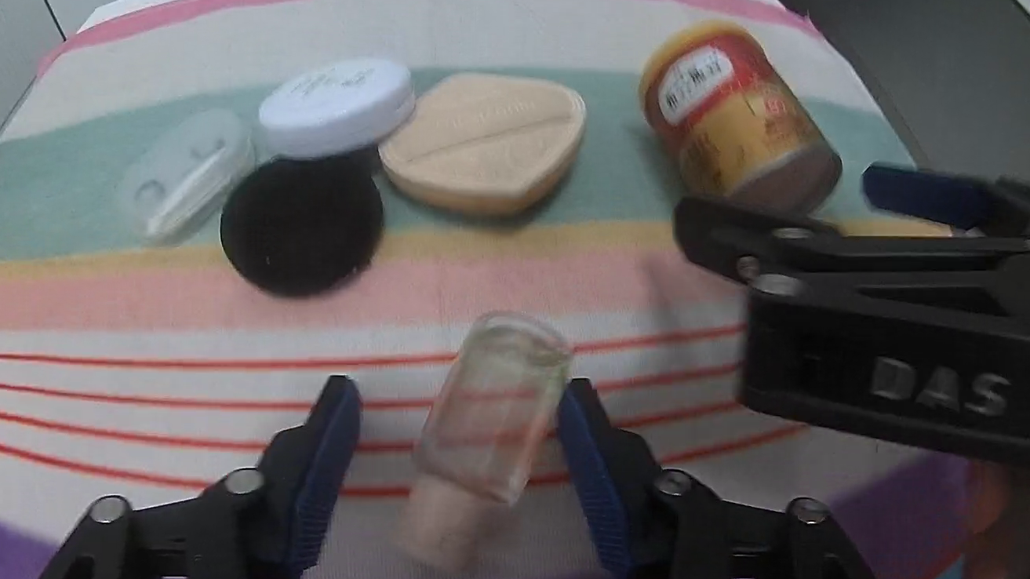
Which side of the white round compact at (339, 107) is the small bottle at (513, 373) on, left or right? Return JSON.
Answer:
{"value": "right"}
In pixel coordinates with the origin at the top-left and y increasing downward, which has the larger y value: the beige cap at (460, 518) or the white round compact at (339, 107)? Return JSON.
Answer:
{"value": "the beige cap"}
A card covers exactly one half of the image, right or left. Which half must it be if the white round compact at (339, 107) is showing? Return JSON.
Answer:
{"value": "right"}
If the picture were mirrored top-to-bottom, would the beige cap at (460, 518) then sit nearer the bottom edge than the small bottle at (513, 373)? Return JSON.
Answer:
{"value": "no"}
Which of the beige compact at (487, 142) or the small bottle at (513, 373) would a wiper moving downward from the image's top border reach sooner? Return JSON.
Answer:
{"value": "the beige compact"}
